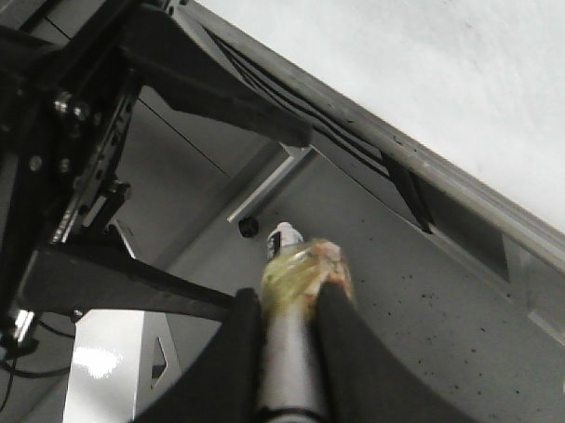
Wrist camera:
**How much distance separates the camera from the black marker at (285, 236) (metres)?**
0.149 m

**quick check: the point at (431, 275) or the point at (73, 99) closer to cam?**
the point at (73, 99)

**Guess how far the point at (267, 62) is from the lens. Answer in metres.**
0.410 m

